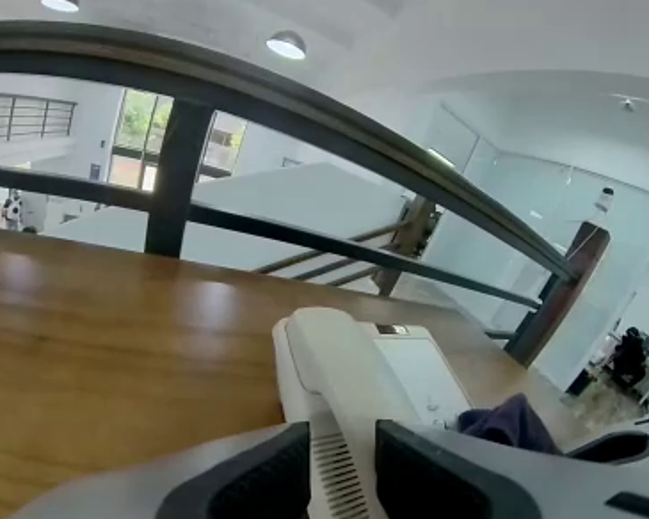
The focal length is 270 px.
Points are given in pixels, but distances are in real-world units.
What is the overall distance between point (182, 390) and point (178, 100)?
0.38m

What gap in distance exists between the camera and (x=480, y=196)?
1.903 feet

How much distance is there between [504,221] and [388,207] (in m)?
2.01

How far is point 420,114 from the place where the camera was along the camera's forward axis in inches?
156.26

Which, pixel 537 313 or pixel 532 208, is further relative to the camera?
pixel 532 208

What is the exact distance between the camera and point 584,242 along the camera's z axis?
109.8 cm

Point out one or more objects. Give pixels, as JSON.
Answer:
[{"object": "wooden desk", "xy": [8, 359]}, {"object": "handset", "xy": [340, 454]}]

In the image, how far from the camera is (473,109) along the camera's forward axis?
3916mm

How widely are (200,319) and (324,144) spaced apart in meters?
0.33

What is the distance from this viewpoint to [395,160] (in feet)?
1.55

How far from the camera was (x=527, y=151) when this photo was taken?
4.00 metres

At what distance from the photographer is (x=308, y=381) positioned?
0.14 meters

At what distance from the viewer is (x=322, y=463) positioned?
11.8cm

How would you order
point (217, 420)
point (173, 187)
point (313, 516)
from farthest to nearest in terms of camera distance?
1. point (173, 187)
2. point (217, 420)
3. point (313, 516)

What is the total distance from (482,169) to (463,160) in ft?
1.87

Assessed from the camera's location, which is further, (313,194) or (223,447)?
(313,194)

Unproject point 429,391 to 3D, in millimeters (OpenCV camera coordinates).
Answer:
(89, 112, 200)

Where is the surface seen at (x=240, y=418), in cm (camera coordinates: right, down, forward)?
(-6.8, 12.2, 18.4)
